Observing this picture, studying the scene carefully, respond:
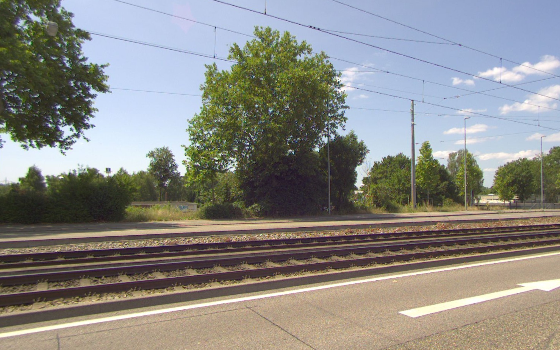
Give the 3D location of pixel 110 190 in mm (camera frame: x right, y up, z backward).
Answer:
(-10839, -955, -23557)

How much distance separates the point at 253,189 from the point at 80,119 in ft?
47.6

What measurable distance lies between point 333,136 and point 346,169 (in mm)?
3172

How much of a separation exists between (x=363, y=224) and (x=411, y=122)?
30.0 metres

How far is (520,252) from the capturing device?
9.39m

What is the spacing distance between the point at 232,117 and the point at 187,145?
20.1 ft

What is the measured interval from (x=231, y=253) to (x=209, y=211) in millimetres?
18074

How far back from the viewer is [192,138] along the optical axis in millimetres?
27474

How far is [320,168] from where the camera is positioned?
3707 centimetres

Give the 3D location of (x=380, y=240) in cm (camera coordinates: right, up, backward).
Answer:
(320, -202, -1193)

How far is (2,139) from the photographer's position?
2420 centimetres

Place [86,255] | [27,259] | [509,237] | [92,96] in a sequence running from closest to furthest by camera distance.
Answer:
[27,259] → [86,255] → [509,237] → [92,96]

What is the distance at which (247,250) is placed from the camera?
9458mm

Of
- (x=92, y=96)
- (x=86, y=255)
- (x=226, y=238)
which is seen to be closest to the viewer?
(x=86, y=255)

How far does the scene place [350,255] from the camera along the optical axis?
9.90 meters

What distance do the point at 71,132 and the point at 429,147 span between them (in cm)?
3867

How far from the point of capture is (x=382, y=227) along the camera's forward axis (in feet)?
55.7

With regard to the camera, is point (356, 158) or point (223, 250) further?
point (356, 158)

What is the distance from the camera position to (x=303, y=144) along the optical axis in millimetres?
29656

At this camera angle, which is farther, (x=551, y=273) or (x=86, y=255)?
(x=86, y=255)

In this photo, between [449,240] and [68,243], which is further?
[449,240]

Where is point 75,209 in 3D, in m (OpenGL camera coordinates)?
(-12.26, -1.99, -22.03)

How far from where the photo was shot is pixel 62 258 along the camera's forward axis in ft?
26.7
